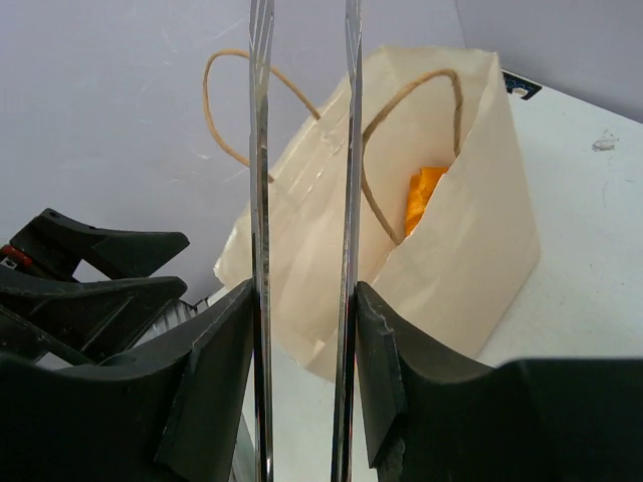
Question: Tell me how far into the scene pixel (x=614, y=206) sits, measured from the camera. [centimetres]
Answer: 49 cm

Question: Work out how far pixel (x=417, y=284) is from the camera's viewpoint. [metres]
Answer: 0.27 m

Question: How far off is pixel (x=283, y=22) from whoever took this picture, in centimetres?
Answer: 56 cm

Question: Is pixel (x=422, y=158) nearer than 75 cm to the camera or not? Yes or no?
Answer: yes

